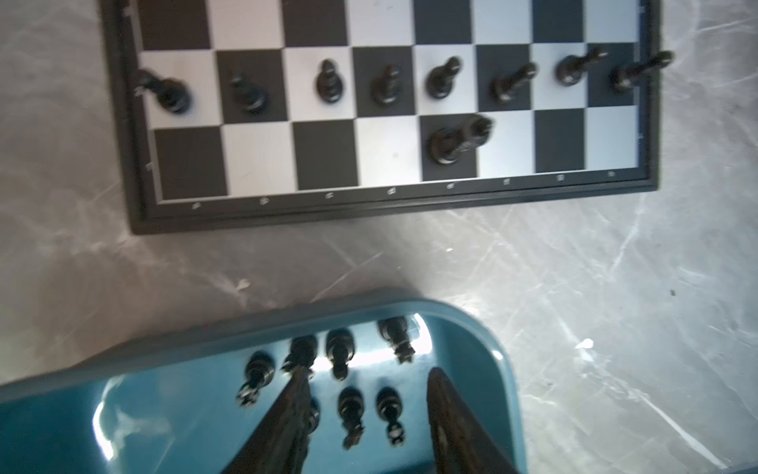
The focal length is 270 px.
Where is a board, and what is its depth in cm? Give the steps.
Position in the image: (219, 165)
Edges: (116, 116), (657, 116)
Size in pixels = 657 - 116 = 541 px
Real size ≈ 31.3 cm
Depth = focal length × real size / size in pixels = 270 × 31.3 / 541 = 15.6 cm
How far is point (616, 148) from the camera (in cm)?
16.8
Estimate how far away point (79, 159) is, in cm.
15.4
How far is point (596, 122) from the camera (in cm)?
16.5
